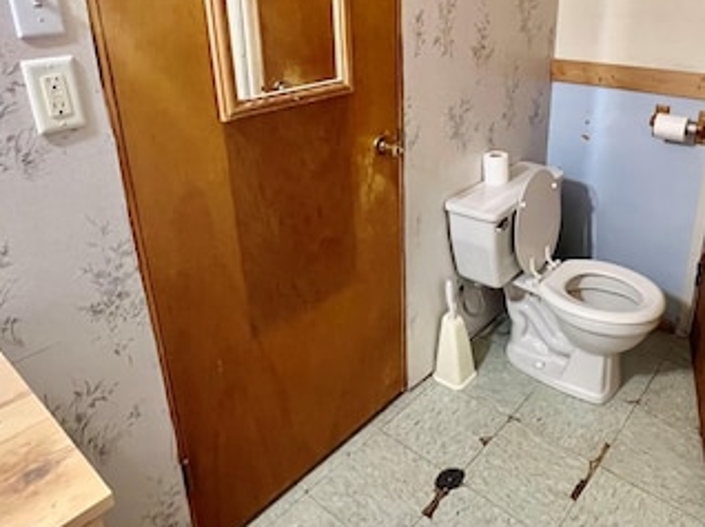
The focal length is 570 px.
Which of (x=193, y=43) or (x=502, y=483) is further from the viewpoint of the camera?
(x=502, y=483)

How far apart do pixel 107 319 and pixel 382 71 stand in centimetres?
83

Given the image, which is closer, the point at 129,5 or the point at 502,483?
the point at 129,5

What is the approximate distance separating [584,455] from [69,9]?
166 cm

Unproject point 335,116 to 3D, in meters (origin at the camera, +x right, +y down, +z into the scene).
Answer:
(-0.03, -0.36, 1.34)

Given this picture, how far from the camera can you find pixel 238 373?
1408 mm

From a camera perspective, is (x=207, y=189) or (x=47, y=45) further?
(x=207, y=189)

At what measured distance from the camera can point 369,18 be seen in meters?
1.32

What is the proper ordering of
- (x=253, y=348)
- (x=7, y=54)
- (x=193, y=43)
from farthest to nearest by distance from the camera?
(x=253, y=348), (x=193, y=43), (x=7, y=54)

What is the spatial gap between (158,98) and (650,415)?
5.50ft

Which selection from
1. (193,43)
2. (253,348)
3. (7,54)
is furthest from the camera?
(253,348)

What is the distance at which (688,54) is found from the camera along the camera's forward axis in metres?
1.66

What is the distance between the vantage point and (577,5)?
6.09ft

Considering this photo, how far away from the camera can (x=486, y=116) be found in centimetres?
180

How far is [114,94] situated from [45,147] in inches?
5.3

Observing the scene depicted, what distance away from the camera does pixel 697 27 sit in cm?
161

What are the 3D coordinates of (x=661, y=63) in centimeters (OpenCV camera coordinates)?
(106, -68, 173)

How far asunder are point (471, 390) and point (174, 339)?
1073 mm

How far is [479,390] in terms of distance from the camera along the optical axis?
196 centimetres

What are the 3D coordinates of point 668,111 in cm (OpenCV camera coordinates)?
(109, -52, 177)

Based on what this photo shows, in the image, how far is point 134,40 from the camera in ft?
3.21

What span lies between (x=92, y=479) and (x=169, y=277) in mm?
521

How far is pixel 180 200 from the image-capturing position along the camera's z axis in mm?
1150
